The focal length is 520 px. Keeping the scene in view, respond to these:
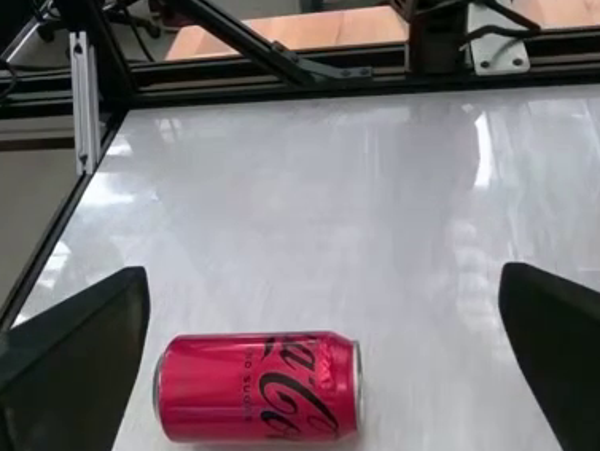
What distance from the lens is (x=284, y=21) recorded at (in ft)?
2.22

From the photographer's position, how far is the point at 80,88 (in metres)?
0.55

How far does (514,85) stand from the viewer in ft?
1.70

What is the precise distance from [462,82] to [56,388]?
524mm

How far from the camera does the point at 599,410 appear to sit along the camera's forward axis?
8.2cm

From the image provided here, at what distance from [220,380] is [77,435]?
0.23 meters

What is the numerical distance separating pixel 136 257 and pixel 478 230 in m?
0.29

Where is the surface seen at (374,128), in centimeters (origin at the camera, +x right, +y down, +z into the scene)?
(7.4, -9.7, 51.9)

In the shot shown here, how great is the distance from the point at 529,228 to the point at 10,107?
625mm

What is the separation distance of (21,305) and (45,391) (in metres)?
0.44

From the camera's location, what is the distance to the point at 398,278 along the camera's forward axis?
404mm

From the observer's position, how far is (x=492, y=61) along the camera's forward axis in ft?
1.67

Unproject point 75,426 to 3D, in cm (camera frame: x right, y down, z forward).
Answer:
(-3.4, 3.0, 7.7)

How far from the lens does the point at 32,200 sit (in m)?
1.86

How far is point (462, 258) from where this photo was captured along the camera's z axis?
1.327 feet

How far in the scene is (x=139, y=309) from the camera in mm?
102

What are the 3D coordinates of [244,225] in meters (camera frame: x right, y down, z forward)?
(-0.051, 0.000, 0.466)

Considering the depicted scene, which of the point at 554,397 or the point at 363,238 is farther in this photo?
the point at 363,238

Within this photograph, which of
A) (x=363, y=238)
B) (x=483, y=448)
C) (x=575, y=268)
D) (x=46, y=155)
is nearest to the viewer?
(x=483, y=448)

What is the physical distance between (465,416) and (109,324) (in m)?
0.30

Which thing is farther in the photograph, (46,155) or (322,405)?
(46,155)

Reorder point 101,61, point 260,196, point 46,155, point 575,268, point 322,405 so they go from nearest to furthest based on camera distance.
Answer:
point 322,405 < point 575,268 < point 260,196 < point 101,61 < point 46,155

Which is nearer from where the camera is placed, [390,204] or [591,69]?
[390,204]
